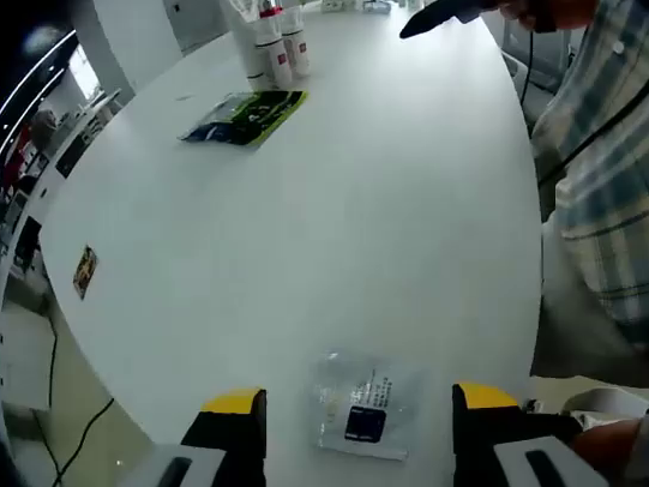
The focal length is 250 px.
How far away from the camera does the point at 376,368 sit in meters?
0.134

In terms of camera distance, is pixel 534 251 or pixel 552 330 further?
pixel 534 251

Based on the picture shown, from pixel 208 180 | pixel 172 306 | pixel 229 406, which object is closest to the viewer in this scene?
pixel 229 406

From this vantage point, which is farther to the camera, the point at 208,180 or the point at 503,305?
the point at 208,180

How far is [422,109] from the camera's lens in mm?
247

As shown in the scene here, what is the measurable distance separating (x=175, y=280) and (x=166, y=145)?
0.798ft

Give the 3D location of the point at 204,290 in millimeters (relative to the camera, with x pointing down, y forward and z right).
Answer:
(34, 179, -94)

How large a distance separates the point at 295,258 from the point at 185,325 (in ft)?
0.337

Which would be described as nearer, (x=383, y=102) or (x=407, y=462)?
(x=407, y=462)

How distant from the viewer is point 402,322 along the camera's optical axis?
0.145 meters

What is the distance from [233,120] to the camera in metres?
0.284

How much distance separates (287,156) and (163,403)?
0.242m

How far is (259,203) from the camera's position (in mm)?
209

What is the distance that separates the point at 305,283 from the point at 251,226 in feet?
0.228

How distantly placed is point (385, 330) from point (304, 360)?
2.12 inches

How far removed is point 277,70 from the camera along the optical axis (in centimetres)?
27.9

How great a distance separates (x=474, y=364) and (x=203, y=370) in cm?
18.4

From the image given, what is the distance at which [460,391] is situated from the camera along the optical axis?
0.272 feet

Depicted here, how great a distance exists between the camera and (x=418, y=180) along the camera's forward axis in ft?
0.642

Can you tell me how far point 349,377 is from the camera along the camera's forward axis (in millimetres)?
135

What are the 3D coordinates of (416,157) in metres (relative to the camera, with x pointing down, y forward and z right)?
(-0.079, 0.209, 0.080)

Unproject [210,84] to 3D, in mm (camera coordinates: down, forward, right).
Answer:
(-325, 401, -238)

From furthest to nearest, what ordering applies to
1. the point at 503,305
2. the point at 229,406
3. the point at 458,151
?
the point at 458,151 > the point at 503,305 > the point at 229,406
